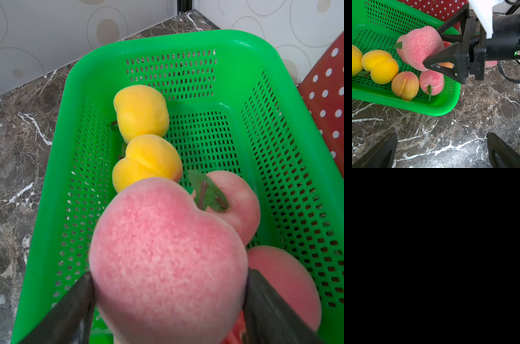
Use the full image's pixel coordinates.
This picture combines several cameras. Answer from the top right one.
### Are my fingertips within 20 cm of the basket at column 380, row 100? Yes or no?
yes

